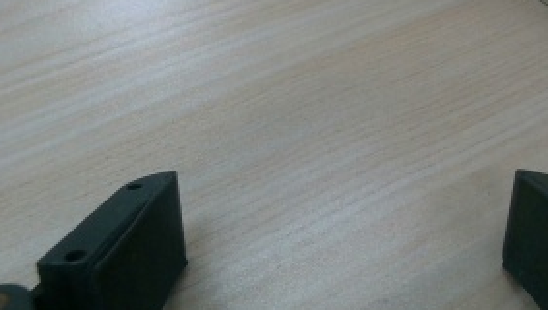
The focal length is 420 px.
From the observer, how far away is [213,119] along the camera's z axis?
4.99 inches

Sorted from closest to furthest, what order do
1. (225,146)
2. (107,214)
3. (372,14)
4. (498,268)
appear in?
1. (107,214)
2. (498,268)
3. (225,146)
4. (372,14)

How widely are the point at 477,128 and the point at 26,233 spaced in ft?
0.413

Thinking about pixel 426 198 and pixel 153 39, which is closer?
pixel 426 198

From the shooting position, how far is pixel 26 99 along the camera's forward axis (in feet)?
0.443

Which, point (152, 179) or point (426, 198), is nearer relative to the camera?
point (152, 179)

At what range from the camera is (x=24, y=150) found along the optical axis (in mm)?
126

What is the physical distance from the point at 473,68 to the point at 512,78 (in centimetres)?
1.2

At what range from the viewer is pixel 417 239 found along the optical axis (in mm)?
103

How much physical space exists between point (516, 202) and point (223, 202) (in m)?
0.070

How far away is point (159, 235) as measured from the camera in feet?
0.259

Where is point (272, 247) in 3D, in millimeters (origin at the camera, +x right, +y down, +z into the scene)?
(0, 23, 105)

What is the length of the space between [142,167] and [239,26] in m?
0.059

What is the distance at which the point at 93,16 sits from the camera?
0.500ft

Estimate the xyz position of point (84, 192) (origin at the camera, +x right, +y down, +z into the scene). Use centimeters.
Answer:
(-5.1, 1.0, 11.7)

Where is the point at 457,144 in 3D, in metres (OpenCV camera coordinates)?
(0.053, -0.003, 0.116)

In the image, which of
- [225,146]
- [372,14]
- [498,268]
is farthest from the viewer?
[372,14]

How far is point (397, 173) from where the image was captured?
11.3cm

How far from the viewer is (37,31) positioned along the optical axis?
0.493ft

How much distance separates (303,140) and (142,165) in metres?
0.045

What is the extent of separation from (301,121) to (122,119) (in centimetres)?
5.3

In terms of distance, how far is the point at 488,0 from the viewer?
14.5cm
